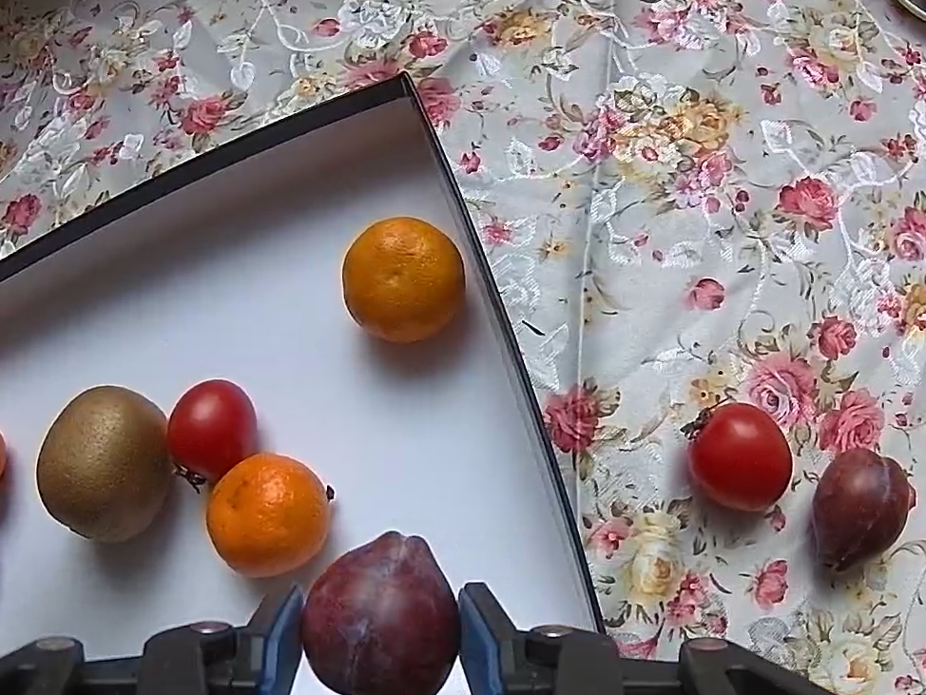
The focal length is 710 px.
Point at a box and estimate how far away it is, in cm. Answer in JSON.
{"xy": [195, 183], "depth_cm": 25.6}
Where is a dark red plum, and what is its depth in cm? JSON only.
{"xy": [380, 621], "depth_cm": 11.3}
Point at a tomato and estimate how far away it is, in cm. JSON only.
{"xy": [211, 428], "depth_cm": 23.8}
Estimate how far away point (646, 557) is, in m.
0.22
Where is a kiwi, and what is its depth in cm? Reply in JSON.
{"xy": [102, 464], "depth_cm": 23.3}
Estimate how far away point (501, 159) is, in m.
0.26
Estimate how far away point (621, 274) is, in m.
0.24
